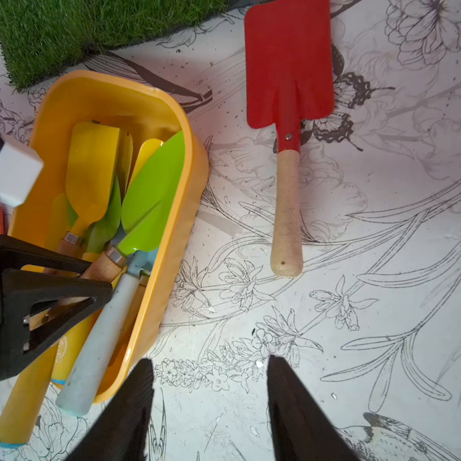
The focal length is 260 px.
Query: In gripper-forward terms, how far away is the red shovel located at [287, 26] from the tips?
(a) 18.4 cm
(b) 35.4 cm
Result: (a)
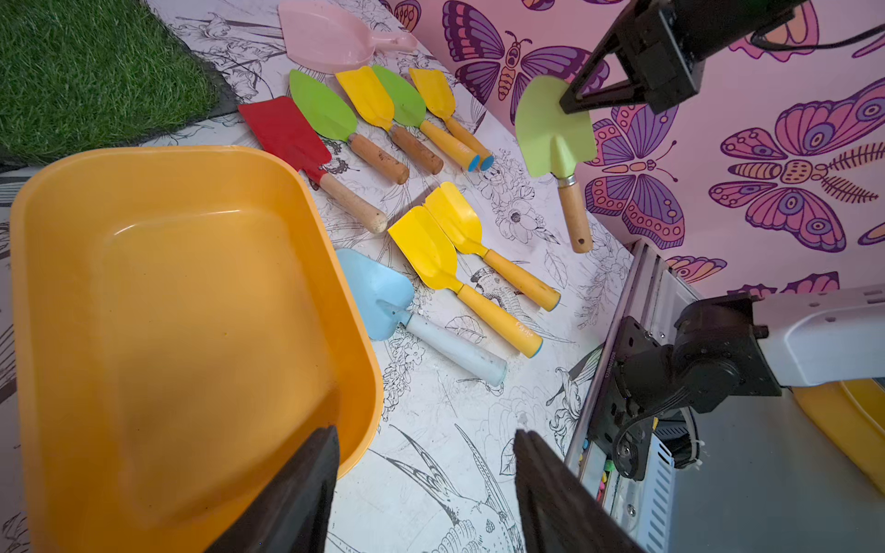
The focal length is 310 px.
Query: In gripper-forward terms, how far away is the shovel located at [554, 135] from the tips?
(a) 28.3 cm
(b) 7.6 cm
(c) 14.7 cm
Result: (a)
